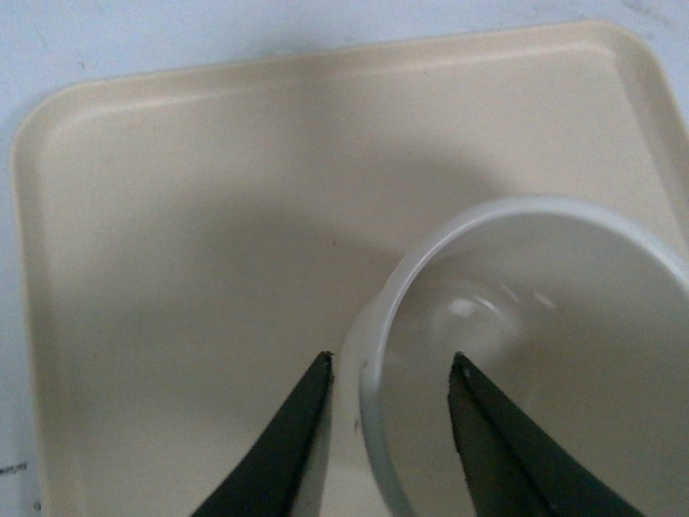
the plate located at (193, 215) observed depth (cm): 17.9
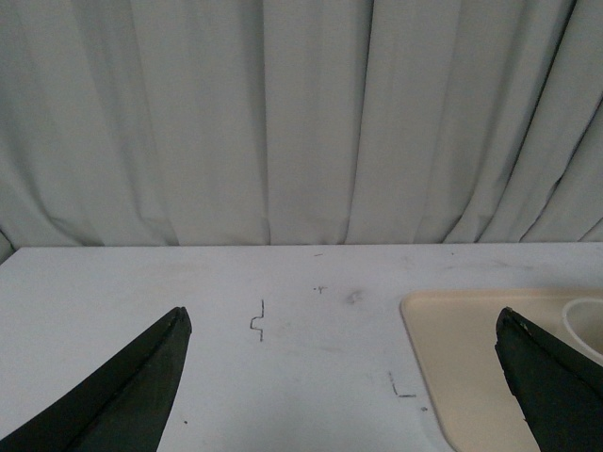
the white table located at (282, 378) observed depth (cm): 38.4
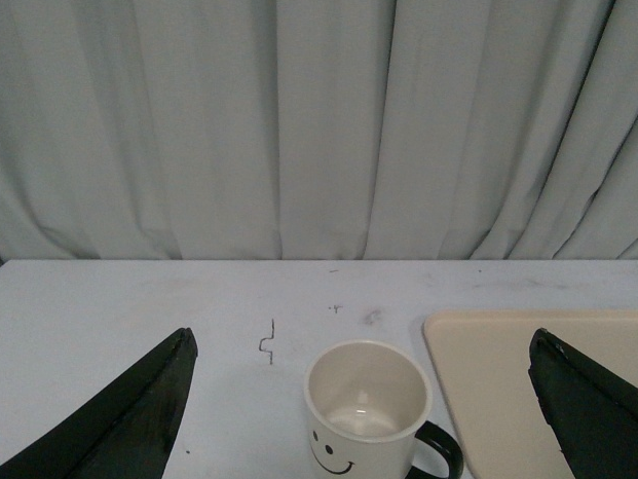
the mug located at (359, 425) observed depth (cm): 36.6
